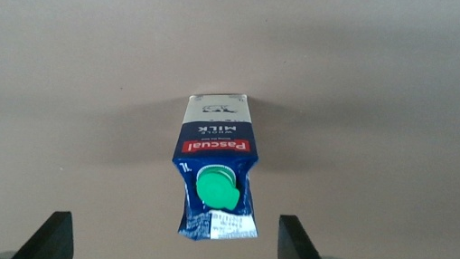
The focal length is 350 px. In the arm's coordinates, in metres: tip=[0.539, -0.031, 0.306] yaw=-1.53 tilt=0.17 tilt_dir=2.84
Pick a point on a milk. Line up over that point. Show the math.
Milk: pixel (215, 167)
Where the gripper would land: (203, 90)
Offset right in the image: about 0.018 m
Offset up in the image: about -0.022 m
Image right, in the arm's axes = (cos(yaw), sin(yaw)) = (cos(-1.53), sin(-1.53)) = (0.041, -0.999)
Image up, in the arm's axes = (-sin(yaw), cos(yaw)) = (0.999, 0.041)
Move = offset right * image right + offset up * image up = 0.018 * (0.041, -0.999) + (-0.022) * (0.999, 0.041) = (-0.021, -0.019) m
New position = tip + move = (0.539, -0.031) + (-0.021, -0.019) = (0.518, -0.050) m
Distance to move = sqrt((-0.021)^2 + (-0.019)^2) = 0.028 m
Lined up before moving (within 0.02 m)? 0.028 >= 0.02, so no
